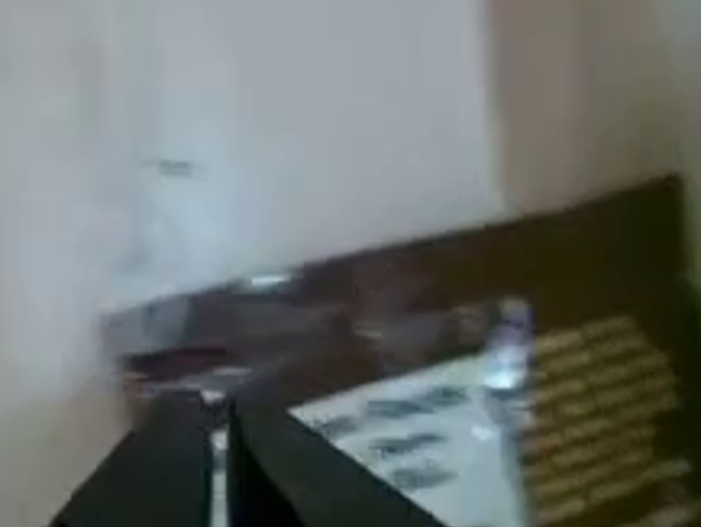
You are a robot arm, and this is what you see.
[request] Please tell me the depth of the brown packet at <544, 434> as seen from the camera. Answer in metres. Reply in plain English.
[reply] From the lens, the brown packet at <544, 434> is about 0.142 m away.
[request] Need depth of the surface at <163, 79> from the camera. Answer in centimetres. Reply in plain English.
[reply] The surface at <163, 79> sits 12.5 cm from the camera.
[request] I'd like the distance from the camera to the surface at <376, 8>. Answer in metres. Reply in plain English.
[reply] Along the camera's viewing axis, the surface at <376, 8> is 0.137 m out.
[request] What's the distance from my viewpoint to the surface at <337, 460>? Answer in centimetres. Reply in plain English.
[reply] The z-distance from the camera to the surface at <337, 460> is 8.9 cm.
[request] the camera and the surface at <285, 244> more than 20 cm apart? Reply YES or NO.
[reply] NO
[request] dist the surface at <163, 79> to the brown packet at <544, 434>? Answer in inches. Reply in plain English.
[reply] The 3D distance between the surface at <163, 79> and the brown packet at <544, 434> comes to 2.6 in.
